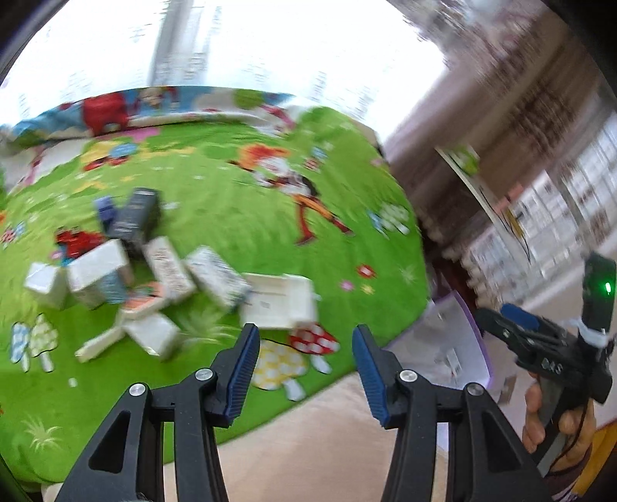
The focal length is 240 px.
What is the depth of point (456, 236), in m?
1.132
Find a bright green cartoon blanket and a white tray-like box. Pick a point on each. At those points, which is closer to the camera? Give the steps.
Bright green cartoon blanket: pixel (305, 199), depth ≈ 39.9 cm
White tray-like box: pixel (279, 302), depth ≈ 28.1 cm
Depths: 28.1 < 39.9
Answer: white tray-like box
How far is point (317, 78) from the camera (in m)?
0.551
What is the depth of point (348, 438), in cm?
17.2
